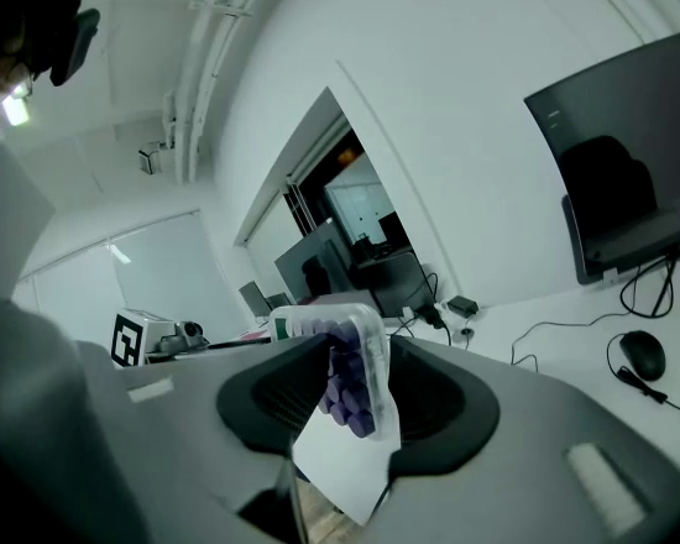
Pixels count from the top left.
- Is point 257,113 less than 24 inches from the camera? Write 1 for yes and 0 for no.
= 0
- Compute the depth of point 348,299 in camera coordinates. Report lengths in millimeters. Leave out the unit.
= 685
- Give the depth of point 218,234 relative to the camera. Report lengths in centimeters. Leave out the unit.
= 212.6
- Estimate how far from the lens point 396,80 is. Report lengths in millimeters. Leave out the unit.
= 414
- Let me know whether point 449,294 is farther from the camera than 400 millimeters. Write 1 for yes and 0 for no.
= 1
